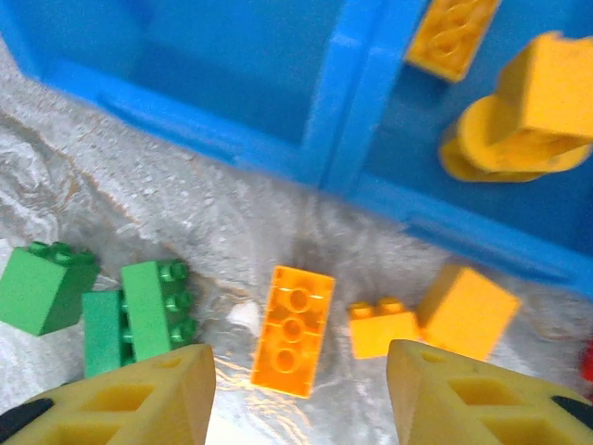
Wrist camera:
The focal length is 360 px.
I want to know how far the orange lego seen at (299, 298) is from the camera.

7.6 in

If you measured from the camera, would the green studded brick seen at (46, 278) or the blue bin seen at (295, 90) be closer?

The green studded brick

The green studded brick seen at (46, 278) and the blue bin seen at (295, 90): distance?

6.7 in

